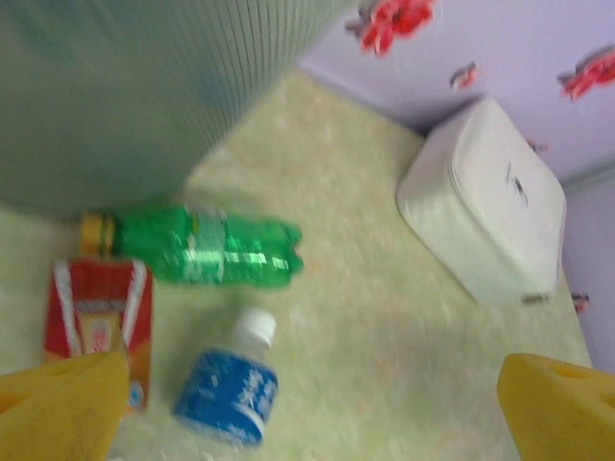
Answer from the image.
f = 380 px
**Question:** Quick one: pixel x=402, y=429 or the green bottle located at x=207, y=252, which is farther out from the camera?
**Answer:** Pixel x=402, y=429

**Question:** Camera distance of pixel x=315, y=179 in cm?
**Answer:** 43.7 centimetres

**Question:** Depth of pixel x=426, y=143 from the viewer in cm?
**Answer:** 57.6 centimetres

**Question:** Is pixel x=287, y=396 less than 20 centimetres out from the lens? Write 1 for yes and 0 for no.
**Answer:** 0

